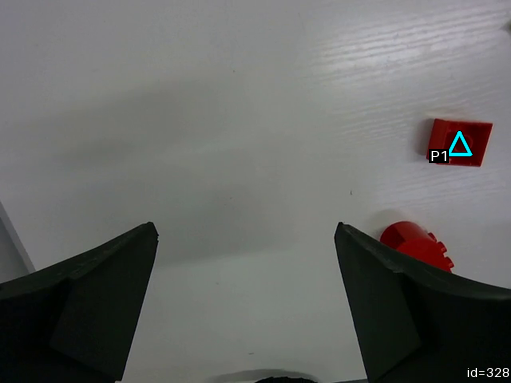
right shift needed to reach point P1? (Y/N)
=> Y
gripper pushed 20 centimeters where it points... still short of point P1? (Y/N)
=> N
